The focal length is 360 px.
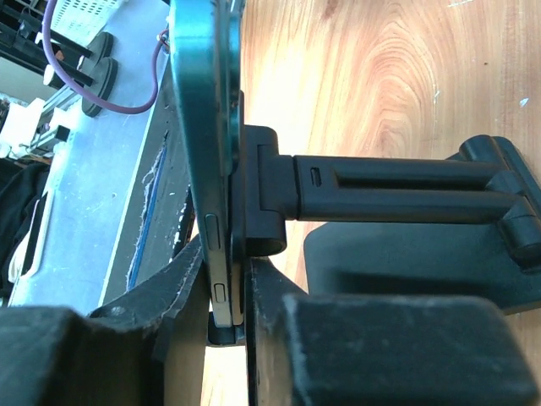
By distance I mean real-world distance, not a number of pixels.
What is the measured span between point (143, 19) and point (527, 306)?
0.645 meters

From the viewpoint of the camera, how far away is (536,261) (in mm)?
129

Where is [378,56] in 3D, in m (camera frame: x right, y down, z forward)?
(0.067, -0.092, 0.233)

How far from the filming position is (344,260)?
0.195m

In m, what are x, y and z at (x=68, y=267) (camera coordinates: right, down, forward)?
(-0.293, 0.094, 0.504)

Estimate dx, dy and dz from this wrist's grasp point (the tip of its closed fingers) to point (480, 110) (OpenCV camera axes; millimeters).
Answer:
(119, -62, 33)

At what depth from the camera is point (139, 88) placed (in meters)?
0.510

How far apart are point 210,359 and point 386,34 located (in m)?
0.248

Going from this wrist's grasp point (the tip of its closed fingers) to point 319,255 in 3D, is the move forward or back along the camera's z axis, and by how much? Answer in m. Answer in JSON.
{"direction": "forward", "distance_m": 0.058}

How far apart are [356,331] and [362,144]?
201 mm

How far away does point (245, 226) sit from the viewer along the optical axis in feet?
0.346

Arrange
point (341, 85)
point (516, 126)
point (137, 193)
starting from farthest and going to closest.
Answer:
1. point (137, 193)
2. point (341, 85)
3. point (516, 126)

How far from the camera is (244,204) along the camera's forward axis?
4.11 inches

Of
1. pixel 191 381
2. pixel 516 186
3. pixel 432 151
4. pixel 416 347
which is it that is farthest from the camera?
pixel 432 151

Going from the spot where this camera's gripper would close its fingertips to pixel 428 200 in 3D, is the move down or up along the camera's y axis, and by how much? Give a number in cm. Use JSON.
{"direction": "up", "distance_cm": 1.8}

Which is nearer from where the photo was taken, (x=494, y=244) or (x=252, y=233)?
(x=252, y=233)

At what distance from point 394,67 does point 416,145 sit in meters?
0.057

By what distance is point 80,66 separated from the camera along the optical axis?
0.716 metres

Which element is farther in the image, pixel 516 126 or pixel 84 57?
pixel 84 57

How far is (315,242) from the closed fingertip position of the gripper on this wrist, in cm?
7.8

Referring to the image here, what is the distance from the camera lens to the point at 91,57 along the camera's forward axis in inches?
27.33

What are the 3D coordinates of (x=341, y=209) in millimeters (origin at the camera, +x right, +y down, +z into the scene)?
(22, 2, 116)

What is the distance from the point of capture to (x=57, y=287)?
1.691 ft

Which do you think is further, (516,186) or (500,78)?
(500,78)

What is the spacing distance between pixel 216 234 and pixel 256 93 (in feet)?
0.798

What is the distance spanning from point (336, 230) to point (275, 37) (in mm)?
197

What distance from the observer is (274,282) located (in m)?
0.095
